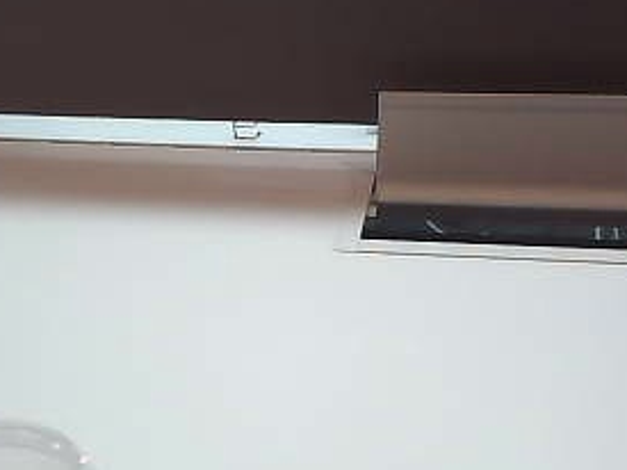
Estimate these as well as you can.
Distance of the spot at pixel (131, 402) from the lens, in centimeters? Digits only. 42
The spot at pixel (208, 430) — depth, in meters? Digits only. 0.40
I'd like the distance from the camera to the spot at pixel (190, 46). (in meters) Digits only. 0.66
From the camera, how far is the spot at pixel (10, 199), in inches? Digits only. 25
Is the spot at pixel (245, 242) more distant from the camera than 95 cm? no
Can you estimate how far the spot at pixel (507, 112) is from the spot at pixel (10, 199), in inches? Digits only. 12
